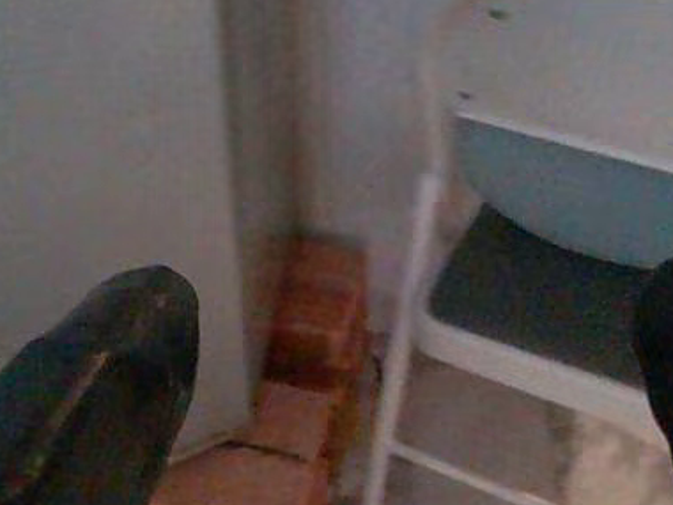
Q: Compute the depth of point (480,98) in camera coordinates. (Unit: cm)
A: 55.1 centimetres
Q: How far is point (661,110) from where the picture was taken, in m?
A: 0.484 metres
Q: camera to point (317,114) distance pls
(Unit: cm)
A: 99.0 centimetres
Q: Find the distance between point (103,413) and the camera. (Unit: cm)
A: 7.0 centimetres
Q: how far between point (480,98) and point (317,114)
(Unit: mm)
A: 466 millimetres
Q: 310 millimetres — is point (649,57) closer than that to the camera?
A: no
